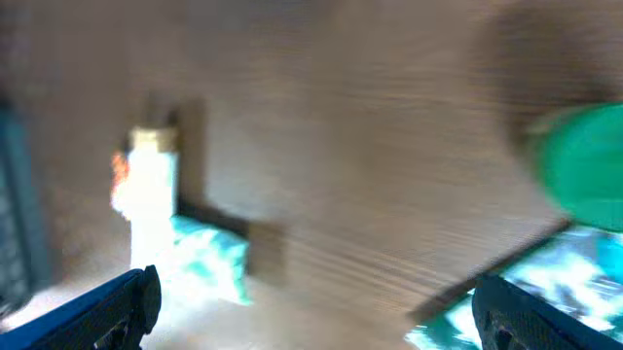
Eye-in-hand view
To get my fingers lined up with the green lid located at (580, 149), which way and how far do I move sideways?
14.0 cm to the right
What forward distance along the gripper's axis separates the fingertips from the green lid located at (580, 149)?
Roughly 8.2 cm
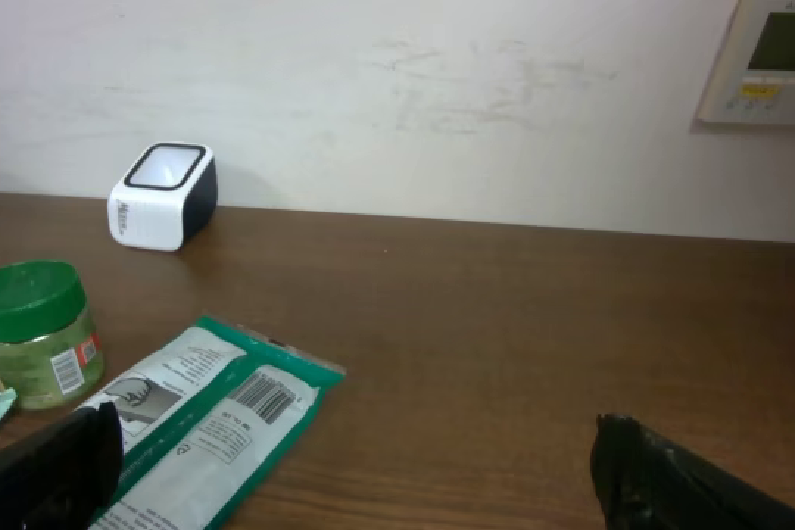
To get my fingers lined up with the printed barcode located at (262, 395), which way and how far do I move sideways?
5.6 cm to the left
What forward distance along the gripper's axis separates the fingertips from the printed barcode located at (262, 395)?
Roughly 18.4 cm
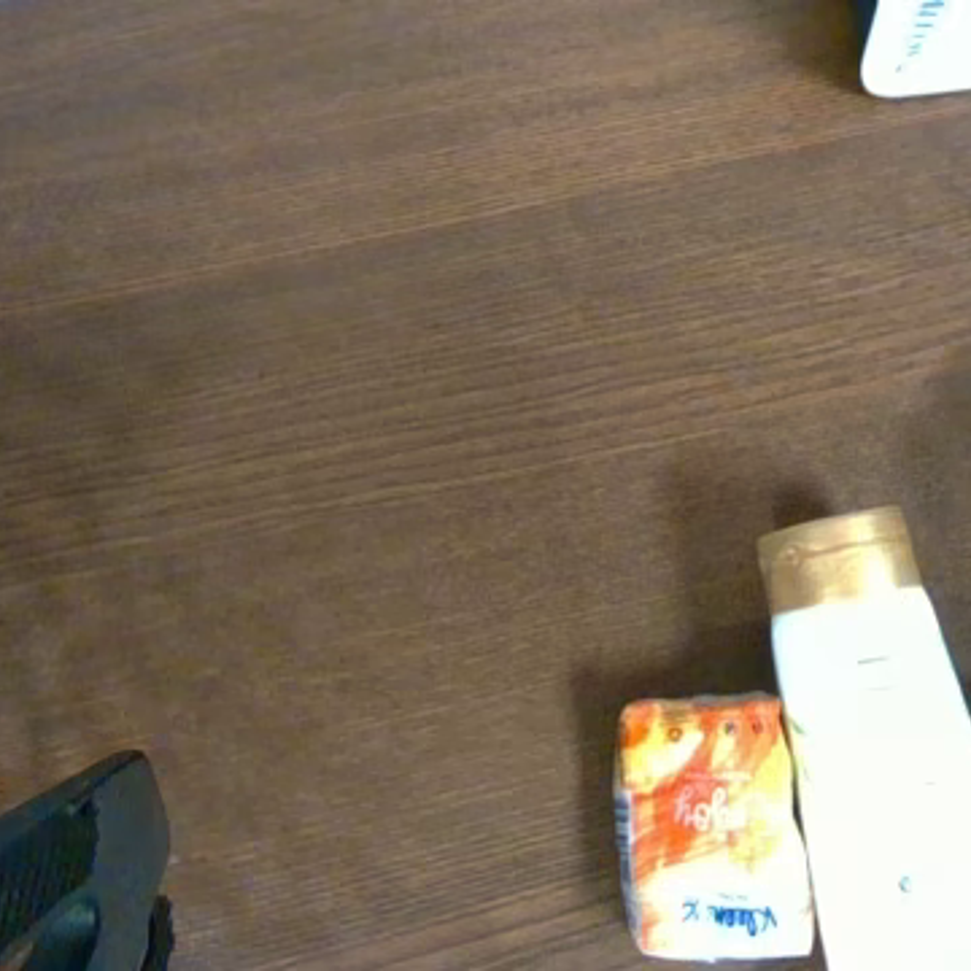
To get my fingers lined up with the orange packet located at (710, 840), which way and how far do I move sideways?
3.3 cm to the right
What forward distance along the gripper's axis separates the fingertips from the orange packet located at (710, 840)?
Roughly 11.9 cm
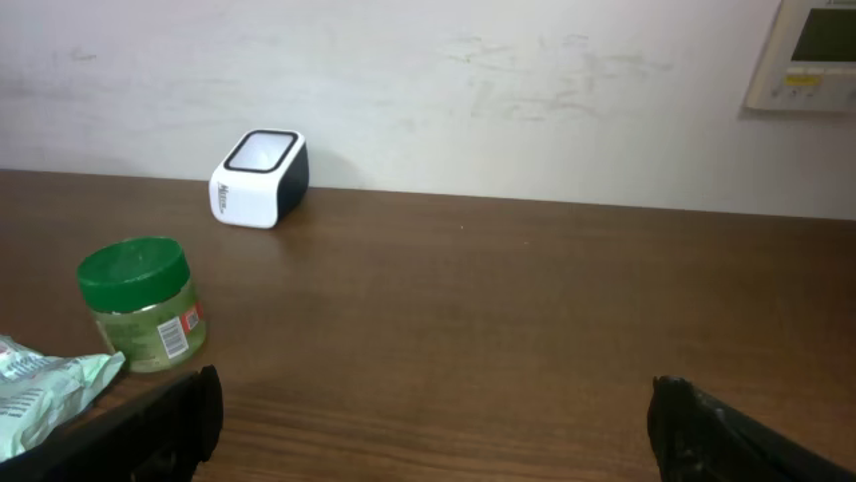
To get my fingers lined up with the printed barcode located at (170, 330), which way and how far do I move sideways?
18.6 cm to the left
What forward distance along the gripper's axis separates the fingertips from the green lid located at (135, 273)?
Roughly 18.4 cm
